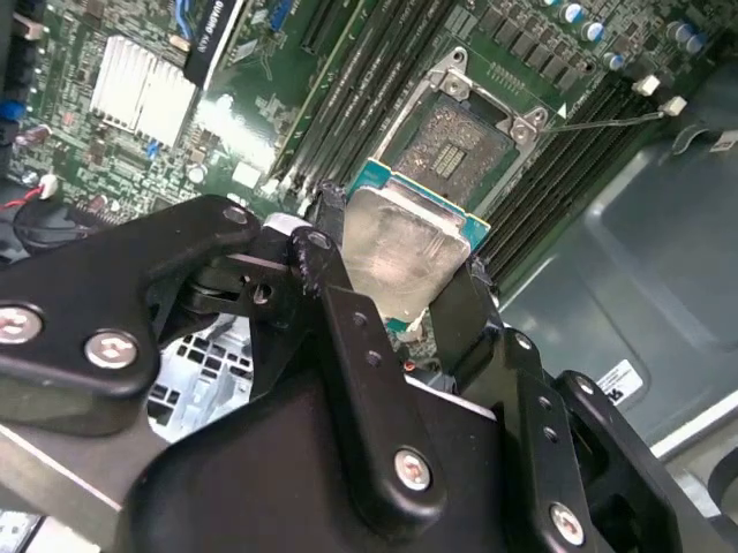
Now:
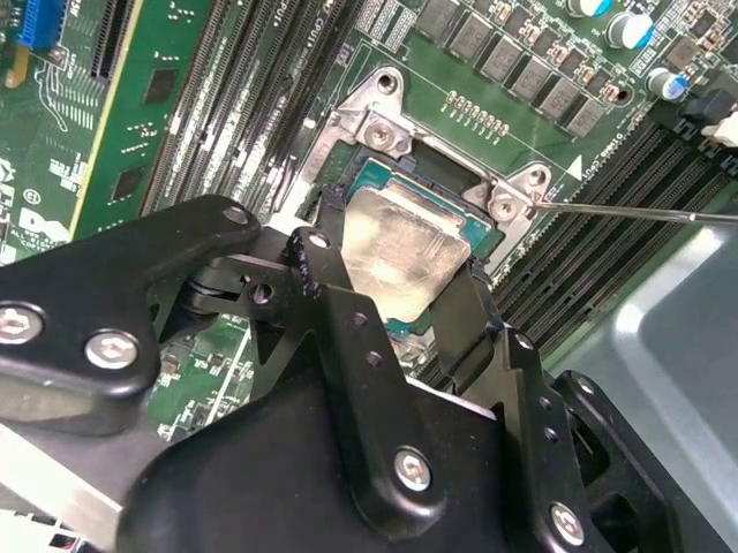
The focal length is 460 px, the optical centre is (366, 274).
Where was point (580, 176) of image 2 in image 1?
[565, 116]
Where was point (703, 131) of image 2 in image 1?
[632, 87]
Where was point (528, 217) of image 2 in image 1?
[534, 140]
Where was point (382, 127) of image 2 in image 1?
[454, 81]
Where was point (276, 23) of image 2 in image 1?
[400, 21]
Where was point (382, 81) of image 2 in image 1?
[455, 55]
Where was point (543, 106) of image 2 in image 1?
[544, 72]
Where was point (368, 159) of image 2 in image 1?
[445, 100]
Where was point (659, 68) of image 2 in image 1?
[608, 52]
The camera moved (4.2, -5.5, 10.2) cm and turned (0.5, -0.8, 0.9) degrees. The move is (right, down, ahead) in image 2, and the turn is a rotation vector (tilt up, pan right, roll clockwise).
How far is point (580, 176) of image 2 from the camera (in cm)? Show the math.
In image 1: (565, 116)
Lens distortion: small
Corrected for the turn = (565, 116) rotated by (-0.5, 0.8, -0.9) degrees = (570, 116)
Parallax in y = 116 - 176 = -60 px
Pixels from centre = 116 - 274 = -158 px
Depth = (focal length * move down - pixels from centre * move ahead) / parallax = (460 * (-5.5) - (-158) * 10.2) / (-60) = (-2530 - (-1611.6)) / (-60) = -918.4 / (-60) = 15.3 cm
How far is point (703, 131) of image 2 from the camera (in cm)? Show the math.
In image 1: (632, 87)
Lens distortion: small
Corrected for the turn = (632, 87) rotated by (-0.5, 0.8, -0.9) degrees = (637, 86)
Parallax in x = 637 - 703 = -66 px
Pixels from centre = 637 - 366 = 271 px
Depth = (focal length * move right - pixels from centre * move ahead) / parallax = (460 * 4.2 - 271 * 10.2) / (-66) = (1932 - 2764.2) / (-66) = -832.2 / (-66) = 12.6 cm
